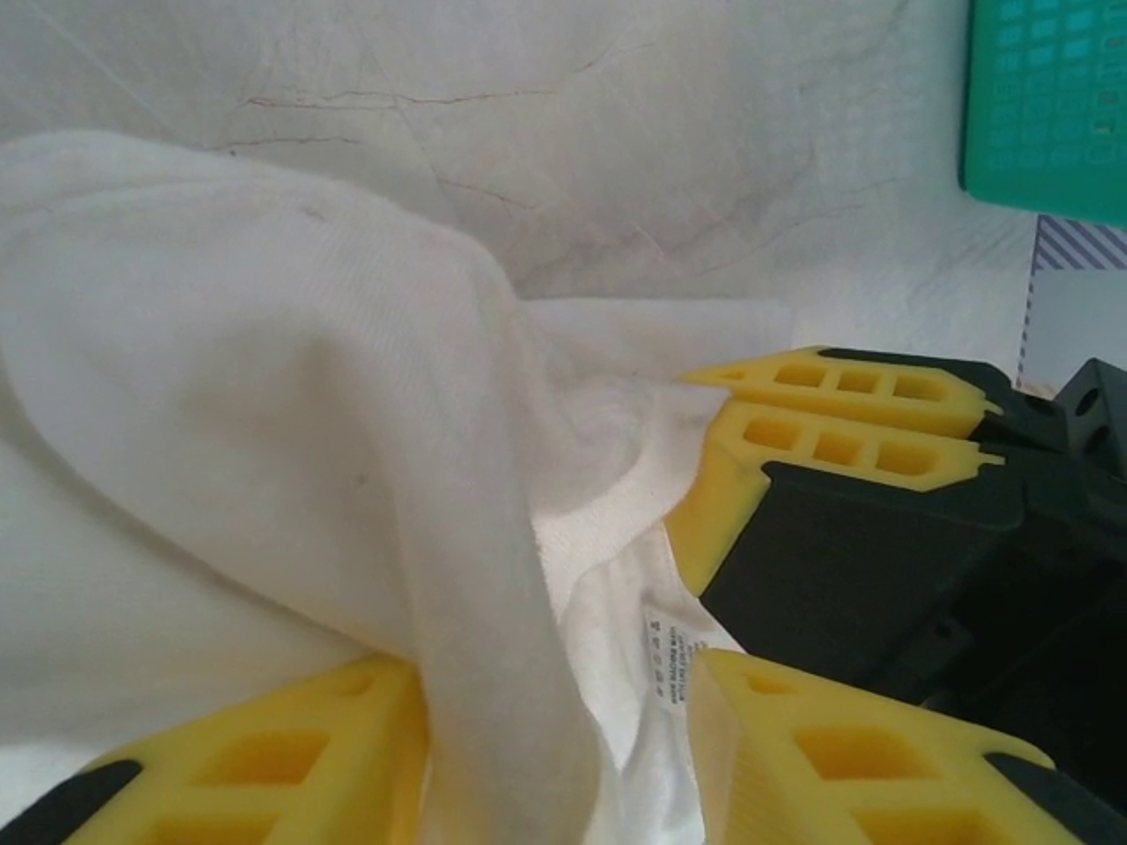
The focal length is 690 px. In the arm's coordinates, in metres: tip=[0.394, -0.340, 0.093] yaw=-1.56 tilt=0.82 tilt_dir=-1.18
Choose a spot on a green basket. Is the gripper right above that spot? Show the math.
Green basket: pixel (1048, 99)
Where the gripper would land: (559, 686)
Error right in the image ≈ 0.321 m
Error up in the image ≈ 0.137 m
Image right, in the arm's axes = (cos(yaw), sin(yaw)) = (cos(-1.56), sin(-1.56)) = (0.011, -1.000)
Image up, in the arm's axes = (-sin(yaw), cos(yaw)) = (1.000, 0.011)
Move = error right × image right + error up × image up = 0.321 × (0.011, -1.000) + 0.137 × (1.000, 0.011) = (0.141, -0.319) m
Target = tip + move = (0.394, -0.340) + (0.141, -0.319) = (0.535, -0.659) m
Length of the move = √(0.141² + (-0.319)²) = 0.349 m
Lined up (within 0.02 m)? 0.349 ≥ 0.02, so no
